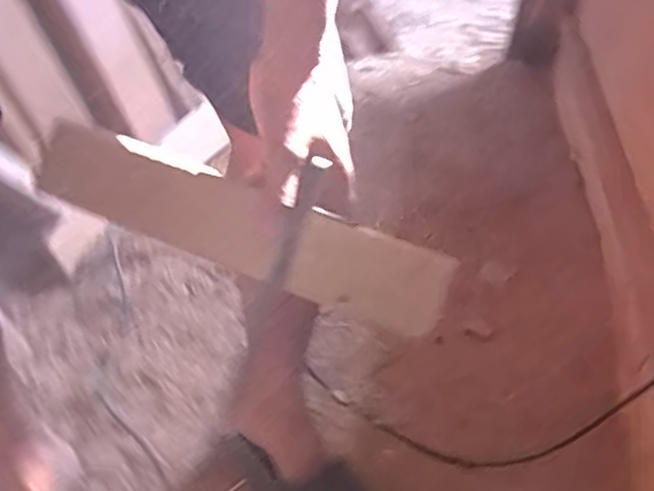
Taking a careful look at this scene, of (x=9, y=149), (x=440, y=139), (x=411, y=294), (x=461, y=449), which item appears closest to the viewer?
(x=411, y=294)

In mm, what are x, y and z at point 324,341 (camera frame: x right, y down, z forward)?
(-5, 155, 1090)

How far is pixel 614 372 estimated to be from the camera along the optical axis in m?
0.953

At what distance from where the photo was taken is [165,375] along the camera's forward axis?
97.8 centimetres

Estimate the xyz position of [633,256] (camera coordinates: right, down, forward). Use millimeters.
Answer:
(465, 17, 1021)

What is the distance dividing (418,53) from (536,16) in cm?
42.1

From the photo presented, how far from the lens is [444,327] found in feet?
3.715

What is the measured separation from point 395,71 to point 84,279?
123.7cm

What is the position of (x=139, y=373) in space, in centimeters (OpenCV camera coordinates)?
(-27.2, 18.6, 97.7)

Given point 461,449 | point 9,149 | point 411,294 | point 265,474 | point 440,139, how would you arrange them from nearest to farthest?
1. point 411,294
2. point 265,474
3. point 461,449
4. point 9,149
5. point 440,139

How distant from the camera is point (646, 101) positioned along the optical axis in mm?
1044

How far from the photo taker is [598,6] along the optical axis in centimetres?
149.2

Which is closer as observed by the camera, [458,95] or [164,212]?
[164,212]

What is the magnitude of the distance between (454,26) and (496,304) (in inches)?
64.30

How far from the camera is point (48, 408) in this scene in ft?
3.102

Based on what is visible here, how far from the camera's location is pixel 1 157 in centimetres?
105.1

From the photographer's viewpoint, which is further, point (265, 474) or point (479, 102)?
point (479, 102)

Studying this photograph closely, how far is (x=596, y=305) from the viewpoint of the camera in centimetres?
107.4

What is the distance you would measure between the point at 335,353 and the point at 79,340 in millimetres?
397

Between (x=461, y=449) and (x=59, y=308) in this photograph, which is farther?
(x=59, y=308)

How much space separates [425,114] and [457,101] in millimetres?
92

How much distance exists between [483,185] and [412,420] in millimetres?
824

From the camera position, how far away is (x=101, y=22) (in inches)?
49.38
